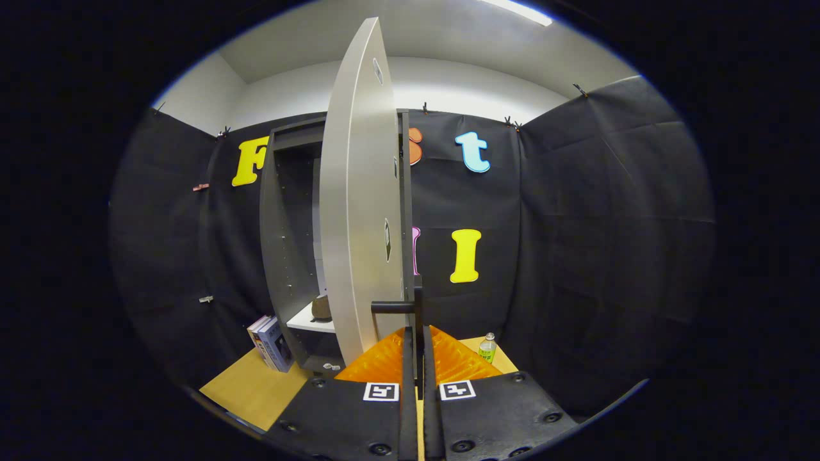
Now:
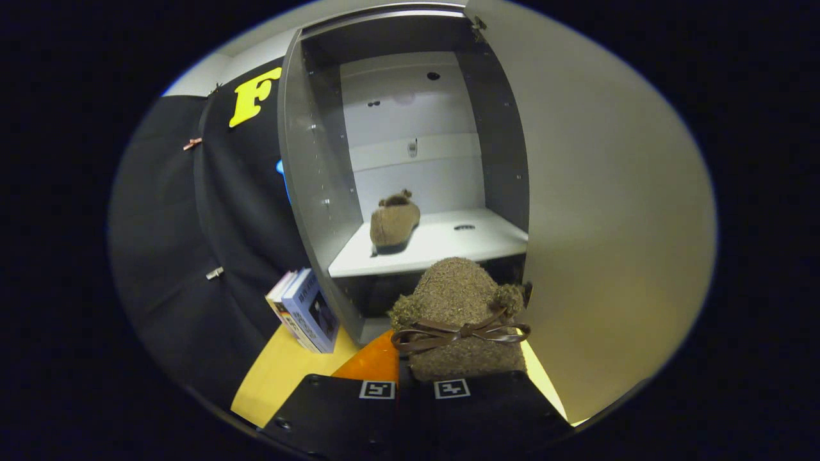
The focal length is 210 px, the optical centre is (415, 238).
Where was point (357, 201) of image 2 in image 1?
[315, 282]
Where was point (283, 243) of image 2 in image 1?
[261, 293]
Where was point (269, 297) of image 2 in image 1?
[249, 328]
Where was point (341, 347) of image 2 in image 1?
[294, 369]
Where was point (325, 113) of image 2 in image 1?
[295, 217]
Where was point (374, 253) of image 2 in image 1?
[312, 320]
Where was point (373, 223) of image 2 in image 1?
[314, 302]
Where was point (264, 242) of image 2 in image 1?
[248, 287]
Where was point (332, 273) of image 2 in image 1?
[288, 324]
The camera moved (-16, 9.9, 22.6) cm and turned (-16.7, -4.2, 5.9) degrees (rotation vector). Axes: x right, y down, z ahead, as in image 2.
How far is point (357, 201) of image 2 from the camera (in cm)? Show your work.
Match in image 1: (315, 282)
Lens distortion: too large to triangulate
Estimated depth ≈ 52.3 cm
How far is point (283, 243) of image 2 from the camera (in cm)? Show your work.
Match in image 1: (261, 293)
Lens distortion: too large to triangulate
Estimated depth ≈ 73.7 cm
